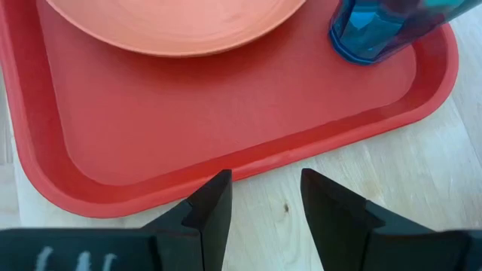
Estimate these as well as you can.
- Robot, how far are your fingertips from the tray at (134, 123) (cm)?
- around 13.0 cm
- What horizontal-and-vertical displacement aligns the gripper with the plate at (176, 28) (cm)?
- left 6.5 cm, up 6.9 cm
- At what distance from the camera does the plate at (176, 28) appear (cm)?
- around 20.0 cm
